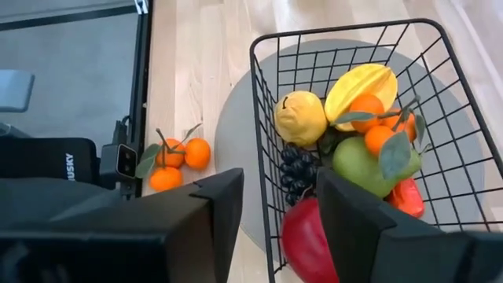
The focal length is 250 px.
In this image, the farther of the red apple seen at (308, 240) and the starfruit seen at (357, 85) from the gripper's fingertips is the starfruit.
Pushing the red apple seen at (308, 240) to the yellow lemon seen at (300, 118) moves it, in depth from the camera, farther
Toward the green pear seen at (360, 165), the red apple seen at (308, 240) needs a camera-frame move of 0.075 meters right, 0.054 meters up and 0.073 meters forward.
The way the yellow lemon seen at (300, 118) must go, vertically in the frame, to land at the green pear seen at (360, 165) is down.
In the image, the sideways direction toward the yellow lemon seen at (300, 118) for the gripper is right.
